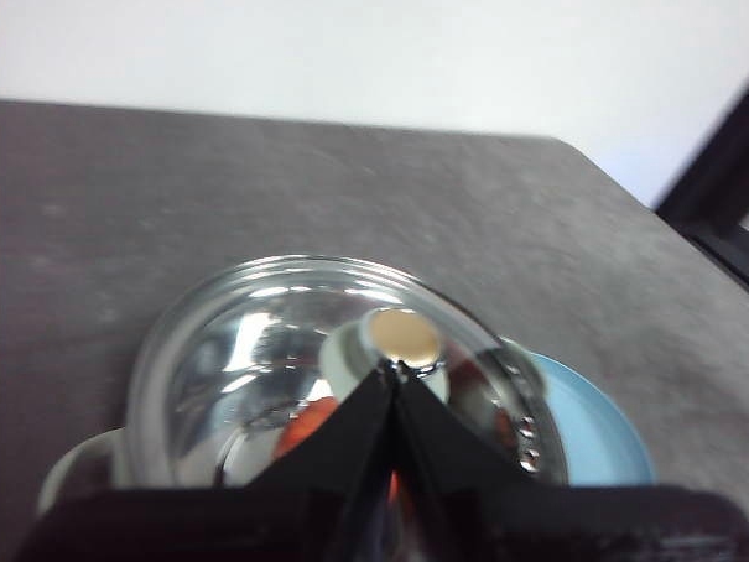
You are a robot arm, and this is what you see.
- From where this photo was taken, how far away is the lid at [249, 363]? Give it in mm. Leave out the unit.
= 367
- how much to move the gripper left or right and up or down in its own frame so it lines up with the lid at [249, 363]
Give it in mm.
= left 93 and down 117
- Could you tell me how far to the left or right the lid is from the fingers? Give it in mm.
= left 93
